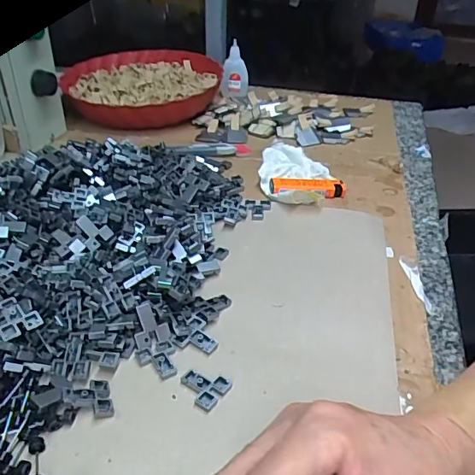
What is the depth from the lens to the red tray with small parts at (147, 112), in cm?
73.7
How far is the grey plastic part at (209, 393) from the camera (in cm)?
31.6
